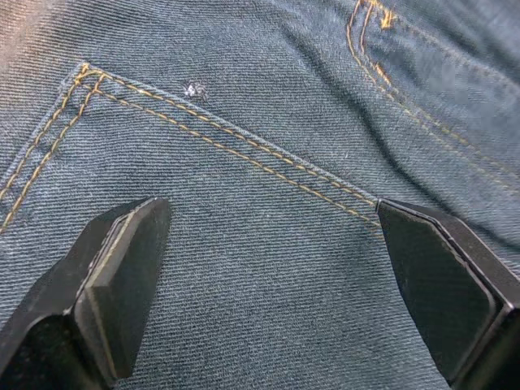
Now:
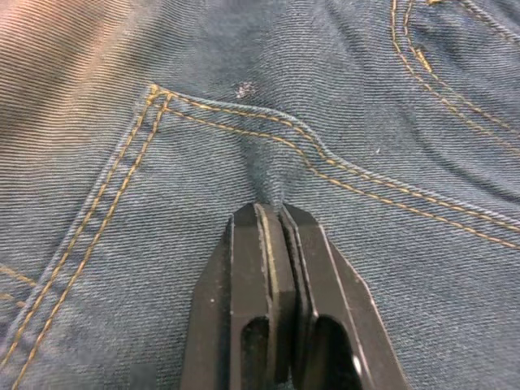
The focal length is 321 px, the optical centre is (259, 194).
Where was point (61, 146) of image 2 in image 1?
out of view
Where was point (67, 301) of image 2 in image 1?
out of view
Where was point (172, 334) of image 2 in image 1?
out of view
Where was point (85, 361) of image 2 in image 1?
out of view
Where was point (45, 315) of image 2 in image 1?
out of view
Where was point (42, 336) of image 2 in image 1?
out of view
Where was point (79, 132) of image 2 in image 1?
out of view
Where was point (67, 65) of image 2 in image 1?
out of view
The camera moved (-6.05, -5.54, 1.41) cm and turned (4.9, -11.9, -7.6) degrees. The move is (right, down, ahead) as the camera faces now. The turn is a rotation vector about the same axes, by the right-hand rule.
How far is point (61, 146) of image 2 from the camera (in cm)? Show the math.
Match in image 1: out of view, so can't triangulate
Depth ~ 10.5 cm
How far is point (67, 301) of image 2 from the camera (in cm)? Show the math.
Match in image 1: out of view, so can't triangulate
Depth ~ 8.7 cm
